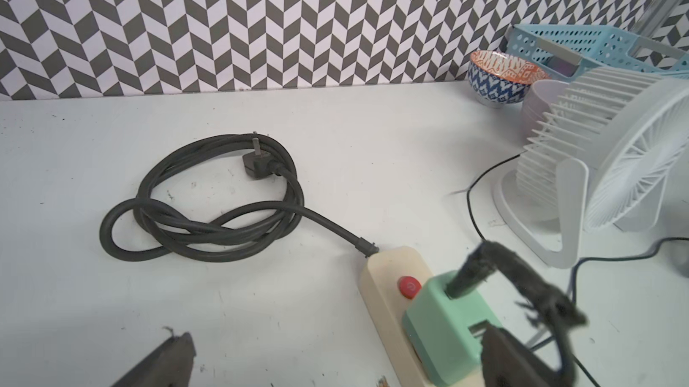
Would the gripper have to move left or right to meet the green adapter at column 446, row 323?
The side of the gripper that the green adapter at column 446, row 323 is on is the right.
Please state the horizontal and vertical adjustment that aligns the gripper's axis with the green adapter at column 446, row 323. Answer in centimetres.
In gripper coordinates, pointing the fingers straight at the green adapter at column 446, row 323 calls for a shift of 6.9 centimetres to the right and 3.6 centimetres down.
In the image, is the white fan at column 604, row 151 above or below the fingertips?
The white fan at column 604, row 151 appears above the fingertips in the image.
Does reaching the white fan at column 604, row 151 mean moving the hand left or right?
The white fan at column 604, row 151 is positioned to the gripper's right.
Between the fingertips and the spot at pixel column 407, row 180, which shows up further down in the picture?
In the picture, the fingertips appear further down.
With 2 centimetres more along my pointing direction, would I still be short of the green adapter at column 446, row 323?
yep
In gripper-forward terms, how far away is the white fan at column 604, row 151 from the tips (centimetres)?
Projected onto the approach axis, the distance from the fingertips to the white fan at column 604, row 151 comes to 13.6 centimetres.
